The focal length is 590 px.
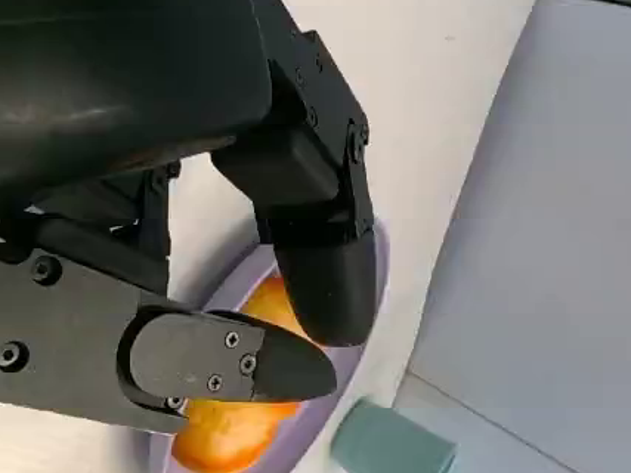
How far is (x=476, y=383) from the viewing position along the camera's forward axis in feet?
1.885

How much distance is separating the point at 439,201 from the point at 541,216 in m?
0.089

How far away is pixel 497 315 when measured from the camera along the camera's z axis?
550 mm

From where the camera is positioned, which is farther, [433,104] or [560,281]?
[560,281]

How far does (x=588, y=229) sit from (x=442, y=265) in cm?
13.3

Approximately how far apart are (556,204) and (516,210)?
0.033m

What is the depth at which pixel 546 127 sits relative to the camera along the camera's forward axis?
50.1 centimetres

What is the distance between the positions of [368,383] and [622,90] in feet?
1.041

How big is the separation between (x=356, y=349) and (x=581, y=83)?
0.286 meters

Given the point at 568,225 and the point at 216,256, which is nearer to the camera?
the point at 216,256

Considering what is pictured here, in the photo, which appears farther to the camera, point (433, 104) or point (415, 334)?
point (415, 334)

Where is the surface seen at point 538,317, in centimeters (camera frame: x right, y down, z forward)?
(19.9, 7.3, 53.0)

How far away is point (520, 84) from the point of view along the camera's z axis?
50.7cm

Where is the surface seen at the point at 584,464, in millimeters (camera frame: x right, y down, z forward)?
(244, 209, 530)

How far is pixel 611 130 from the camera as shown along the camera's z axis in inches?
18.71

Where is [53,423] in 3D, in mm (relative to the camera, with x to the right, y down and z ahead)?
(-103, 74, 218)

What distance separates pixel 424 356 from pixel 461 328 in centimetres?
5.4

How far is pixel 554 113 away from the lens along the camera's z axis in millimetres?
495

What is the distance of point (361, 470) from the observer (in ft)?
1.614

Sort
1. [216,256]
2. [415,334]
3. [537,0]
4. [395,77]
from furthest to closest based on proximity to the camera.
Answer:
[415,334]
[537,0]
[395,77]
[216,256]

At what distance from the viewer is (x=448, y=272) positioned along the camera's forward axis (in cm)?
57.0

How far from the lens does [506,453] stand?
0.569 metres

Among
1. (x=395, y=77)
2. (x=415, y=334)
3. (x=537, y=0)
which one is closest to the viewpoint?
(x=395, y=77)
